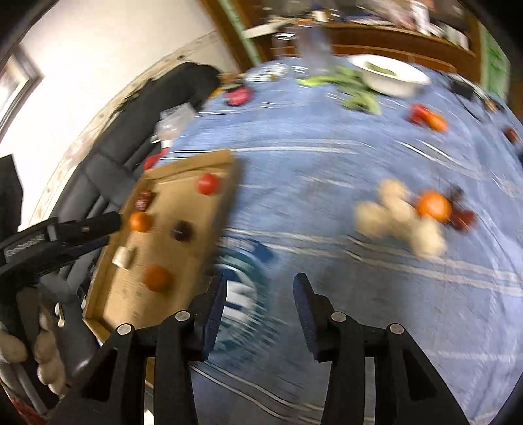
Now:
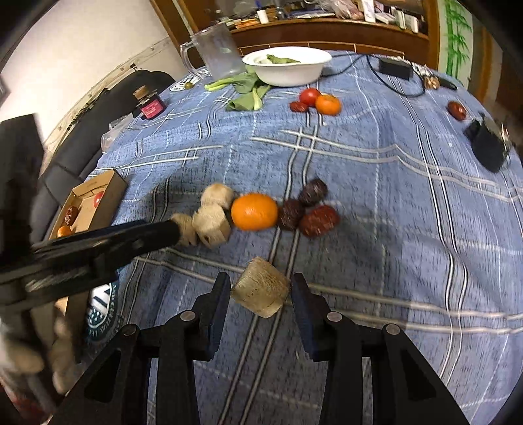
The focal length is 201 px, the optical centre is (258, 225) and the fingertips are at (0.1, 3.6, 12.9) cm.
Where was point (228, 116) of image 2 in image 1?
[353, 115]
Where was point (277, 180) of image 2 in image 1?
[426, 183]
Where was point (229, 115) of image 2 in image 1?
[354, 114]
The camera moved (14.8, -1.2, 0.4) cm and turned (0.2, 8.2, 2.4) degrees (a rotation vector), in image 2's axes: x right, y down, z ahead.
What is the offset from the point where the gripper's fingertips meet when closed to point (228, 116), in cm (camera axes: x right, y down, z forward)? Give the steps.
Same point in image 1: (353, 115)
Lens distortion: too large to triangulate
Depth by eye ≈ 25.6 cm
Right of the camera ≈ -4.3 cm
Down from the camera ≈ -15.6 cm
From the fingertips = (right, down, depth) - fingertips = (-4.3, -15.6, 25.6) - (0.1, 3.6, 12.9) = (-4.4, -19.2, 12.7) cm
Is that point where the fingertips would close? no
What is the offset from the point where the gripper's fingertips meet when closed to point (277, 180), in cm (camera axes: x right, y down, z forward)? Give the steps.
Same point in image 1: (426, 183)
Lens distortion: too large to triangulate
Depth by eye ≈ 18.8 cm
Right of the camera = (x - centre x) × depth / focal length = (277 - 258) × 18.8 / 201 = 1.8 cm
Down from the camera = (y - centre y) × depth / focal length = (180 - 225) × 18.8 / 201 = -4.2 cm
From the fingertips = (right, down, depth) - fingertips = (1.8, -4.2, 18.8) - (0.1, 3.6, 12.9) = (1.7, -7.8, 5.9) cm
Is that point where the fingertips would close? no
